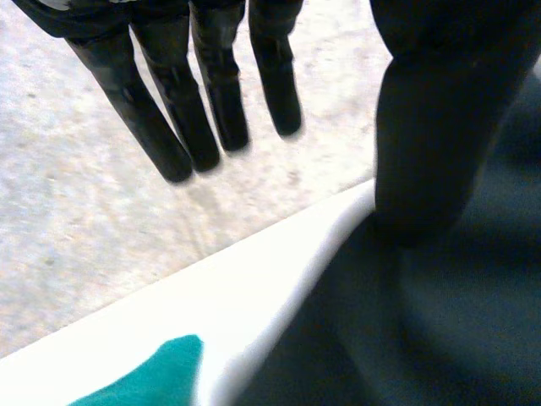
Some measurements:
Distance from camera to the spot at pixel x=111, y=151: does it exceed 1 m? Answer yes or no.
No

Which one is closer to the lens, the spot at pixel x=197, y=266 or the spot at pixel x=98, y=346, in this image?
The spot at pixel x=98, y=346, it seems.

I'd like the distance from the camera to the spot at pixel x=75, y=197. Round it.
Looks like 0.48 m.

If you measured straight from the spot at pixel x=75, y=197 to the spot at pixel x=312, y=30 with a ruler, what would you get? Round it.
Estimated: 0.50 m.

